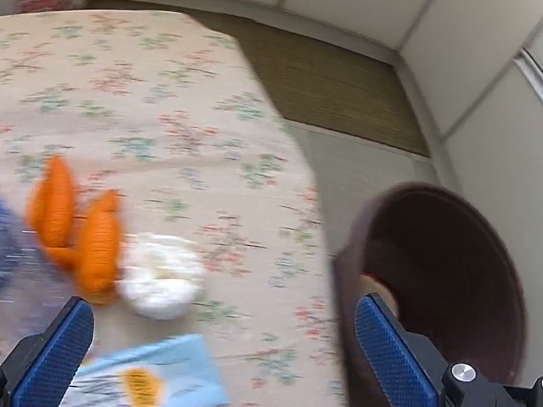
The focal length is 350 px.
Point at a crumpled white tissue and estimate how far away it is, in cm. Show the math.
Position in the image: (163, 274)
Edges: (120, 271), (203, 283)
Span in pixels = sqrt((203 - 120)^2 + (283 - 271)^2) = 84 px
Real span ≈ 5.6 cm
Depth = focal length * real span / span in pixels = 350 * 5.6 / 84 = 23.3 cm
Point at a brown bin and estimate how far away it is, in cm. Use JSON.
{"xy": [453, 274], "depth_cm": 38.2}
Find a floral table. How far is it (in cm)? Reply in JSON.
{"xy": [49, 83], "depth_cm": 32.7}
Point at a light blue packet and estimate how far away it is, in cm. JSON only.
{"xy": [140, 394], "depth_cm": 18.3}
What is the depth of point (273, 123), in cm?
37.0
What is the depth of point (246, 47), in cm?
86.4
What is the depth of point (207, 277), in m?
0.264
